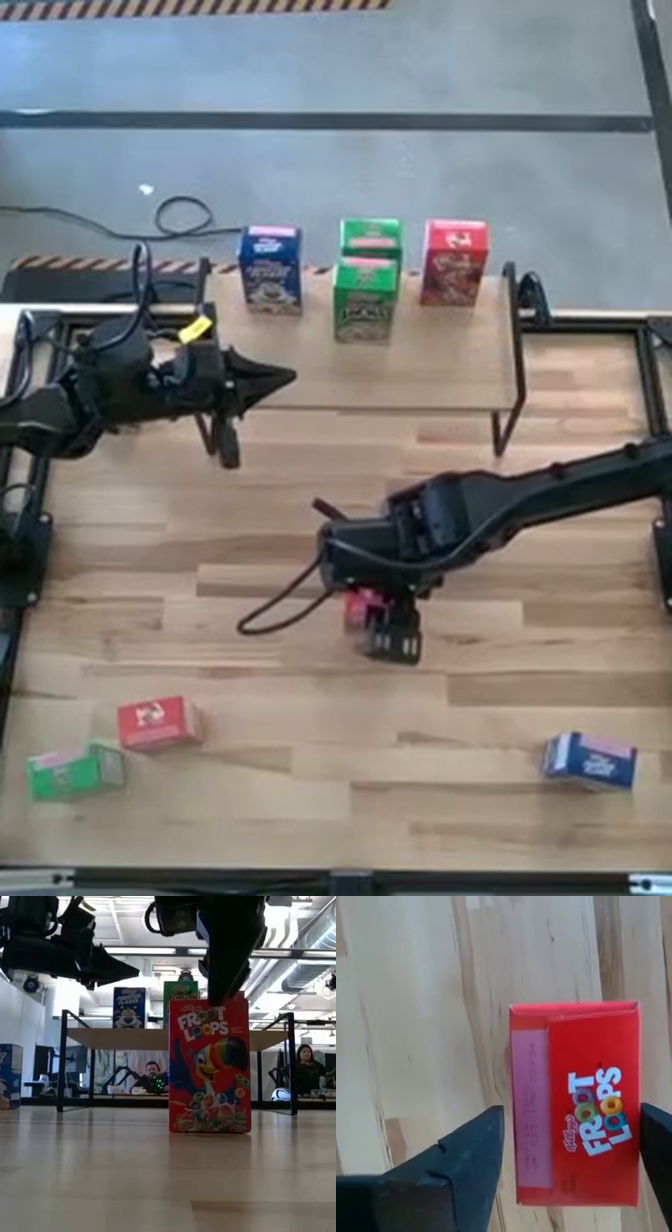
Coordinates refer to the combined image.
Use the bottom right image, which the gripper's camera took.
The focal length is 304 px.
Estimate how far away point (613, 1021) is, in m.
0.096
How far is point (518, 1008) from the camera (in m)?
0.099
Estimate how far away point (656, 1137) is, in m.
0.088
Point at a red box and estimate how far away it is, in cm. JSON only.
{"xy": [574, 1101], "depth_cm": 9.9}
